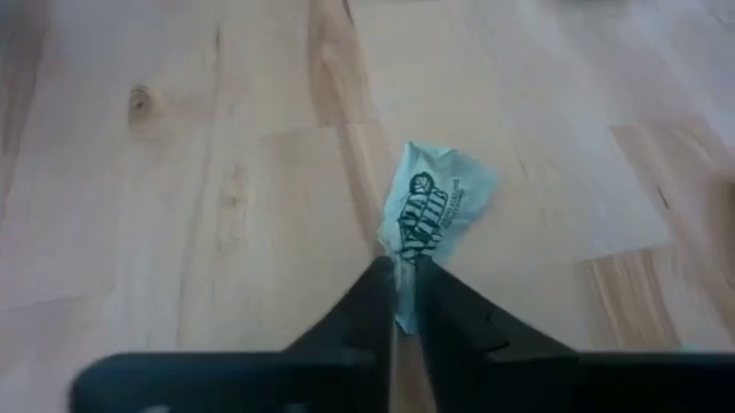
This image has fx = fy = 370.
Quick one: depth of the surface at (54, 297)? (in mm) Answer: 100 mm
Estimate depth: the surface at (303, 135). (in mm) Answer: 128 mm
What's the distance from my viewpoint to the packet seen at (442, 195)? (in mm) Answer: 116 mm
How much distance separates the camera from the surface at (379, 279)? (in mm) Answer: 89 mm
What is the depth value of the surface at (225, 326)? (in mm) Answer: 101 mm
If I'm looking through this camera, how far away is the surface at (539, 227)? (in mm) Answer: 121 mm
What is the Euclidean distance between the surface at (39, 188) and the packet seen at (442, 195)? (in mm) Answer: 124 mm
